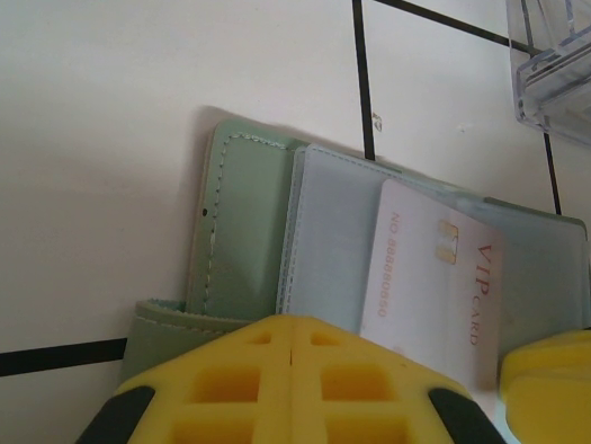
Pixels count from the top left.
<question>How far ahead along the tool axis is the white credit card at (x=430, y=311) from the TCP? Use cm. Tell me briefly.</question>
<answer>Approximately 2.2 cm.</answer>
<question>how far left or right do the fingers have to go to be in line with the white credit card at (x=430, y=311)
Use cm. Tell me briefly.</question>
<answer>Just about 3.8 cm to the right.</answer>
